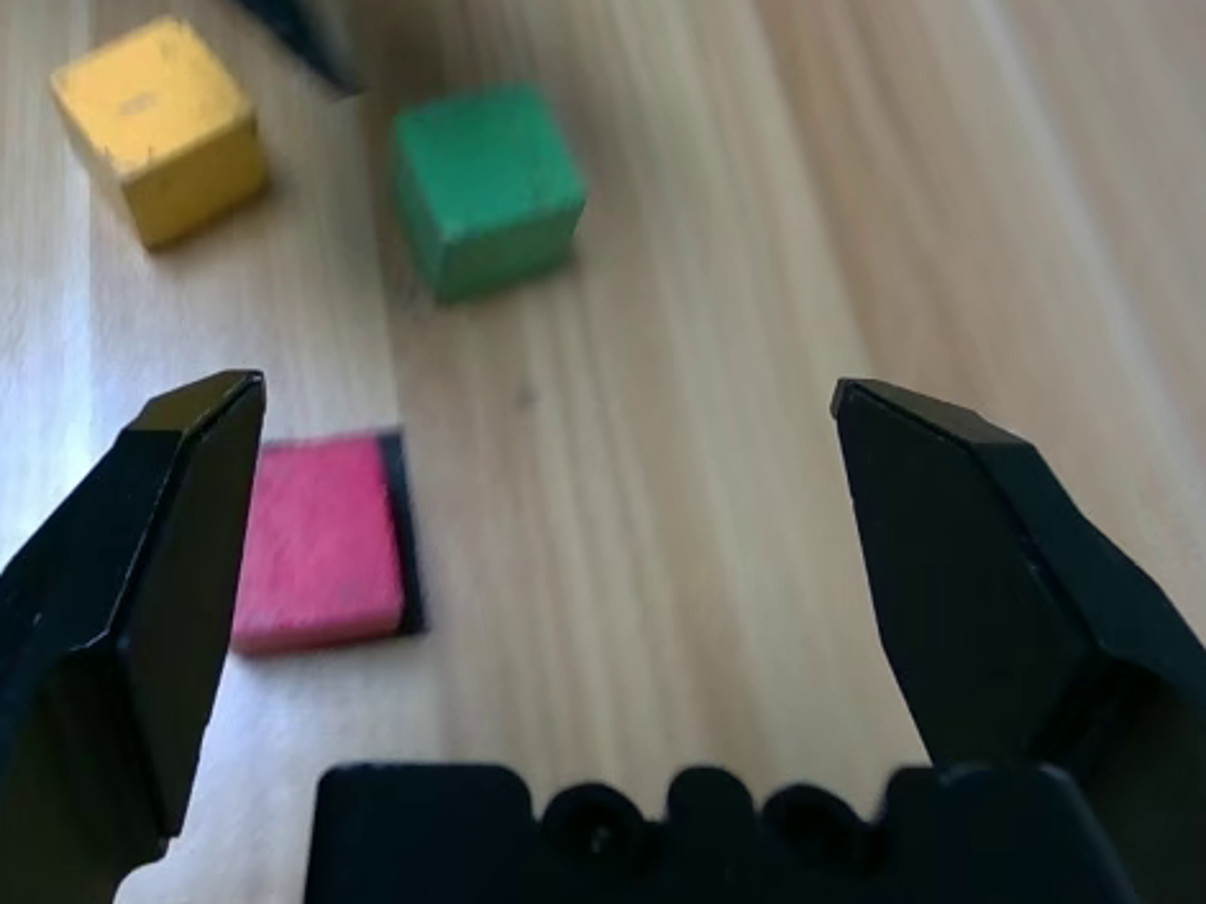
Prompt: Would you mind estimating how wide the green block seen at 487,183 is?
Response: 2 in

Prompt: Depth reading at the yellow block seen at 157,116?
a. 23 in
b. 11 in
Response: b.

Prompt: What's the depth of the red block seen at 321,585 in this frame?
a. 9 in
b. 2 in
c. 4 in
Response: a.

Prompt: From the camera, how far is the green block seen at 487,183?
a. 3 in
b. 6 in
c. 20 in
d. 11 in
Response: d.

